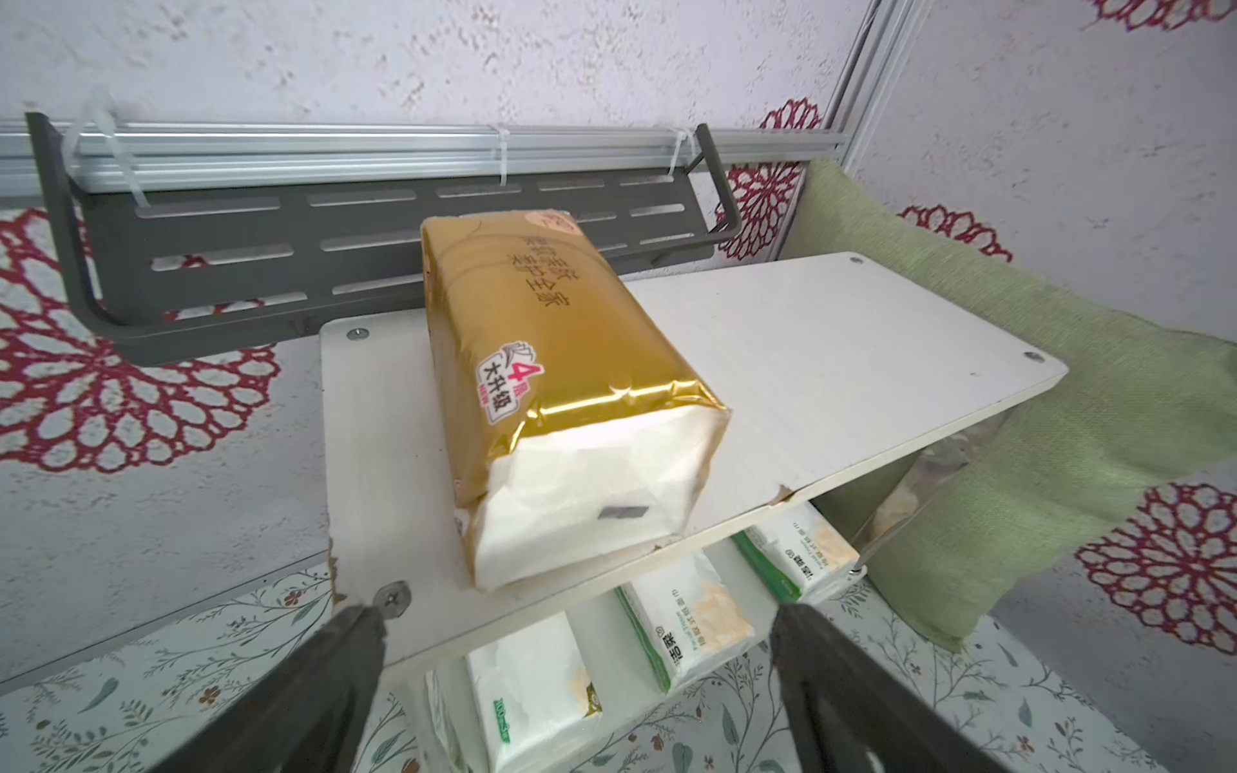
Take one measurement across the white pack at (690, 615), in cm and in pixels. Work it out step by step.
Real span ≈ 9.0 cm
Opposite edges: (641, 640), (732, 596)
Span in the image = √((732 - 641)² + (640 - 596)²) = 101 px
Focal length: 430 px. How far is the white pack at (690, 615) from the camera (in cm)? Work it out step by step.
Distance from the camera = focal length · real span / span in the image = 430 · 9.0 / 101 = 38.3 cm
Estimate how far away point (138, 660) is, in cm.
40.9
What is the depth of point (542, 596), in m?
0.155
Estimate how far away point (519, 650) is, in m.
0.338
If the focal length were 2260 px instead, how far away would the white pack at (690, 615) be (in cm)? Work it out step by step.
Distance from the camera = focal length · real span / span in the image = 2260 · 9.0 / 101 = 201.4 cm
